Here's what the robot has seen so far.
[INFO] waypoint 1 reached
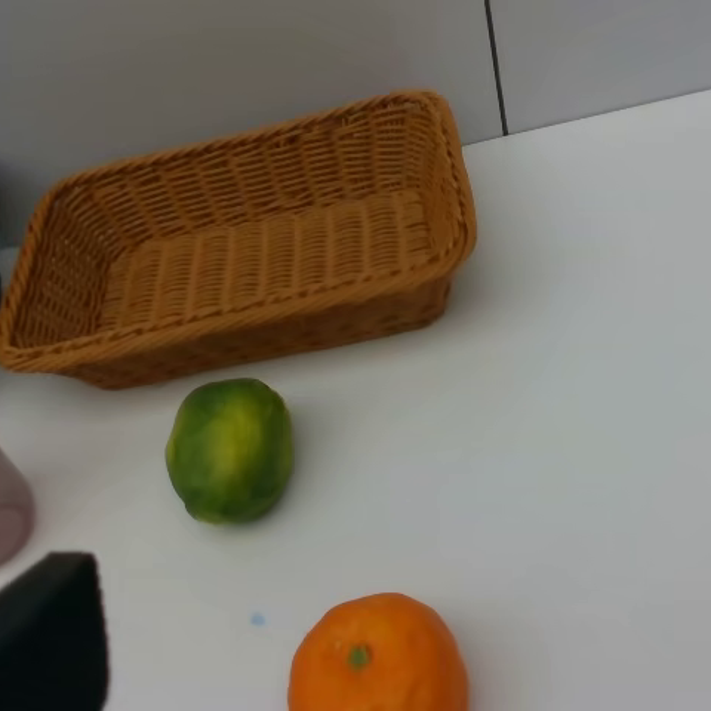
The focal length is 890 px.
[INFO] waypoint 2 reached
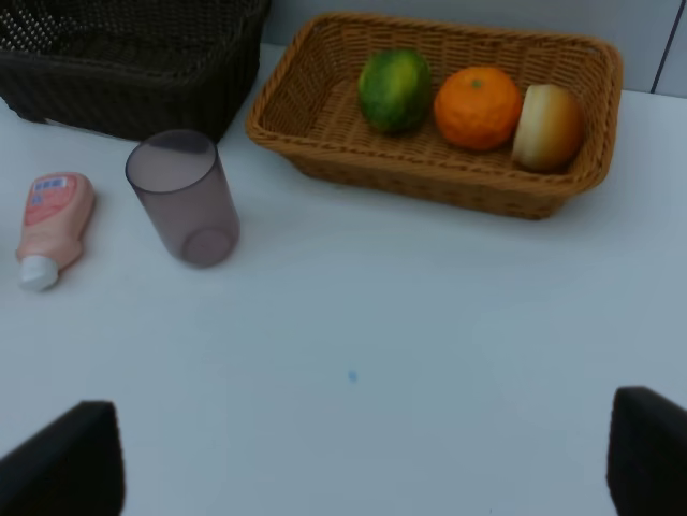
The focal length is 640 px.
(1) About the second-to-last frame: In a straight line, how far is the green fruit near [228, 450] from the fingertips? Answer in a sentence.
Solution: I'd put it at 293 mm.
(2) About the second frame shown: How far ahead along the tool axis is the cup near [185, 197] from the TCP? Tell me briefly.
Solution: About 306 mm, forward only.
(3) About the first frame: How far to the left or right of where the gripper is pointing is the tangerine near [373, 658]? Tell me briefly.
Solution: Something like 8 mm left.
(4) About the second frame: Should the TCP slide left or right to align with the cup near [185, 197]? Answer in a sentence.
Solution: For the cup near [185, 197], it's left.
